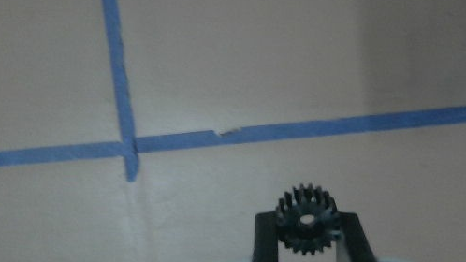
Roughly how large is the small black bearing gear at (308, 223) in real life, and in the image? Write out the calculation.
True size ~ 2.1 cm
Opposite edges: (308, 185), (308, 251)
Apparent size = 251 - 185 = 66 px
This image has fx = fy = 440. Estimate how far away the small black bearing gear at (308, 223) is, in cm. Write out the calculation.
Depth = focal length * true size / apparent size = 440 * 2.1 / 66 = 14.0 cm
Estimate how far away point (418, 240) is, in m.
0.261
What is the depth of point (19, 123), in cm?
27.8
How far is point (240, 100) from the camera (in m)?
0.264
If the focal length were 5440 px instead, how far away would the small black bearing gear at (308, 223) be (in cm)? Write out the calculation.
Depth = focal length * true size / apparent size = 5440 * 2.1 / 66 = 173.1 cm
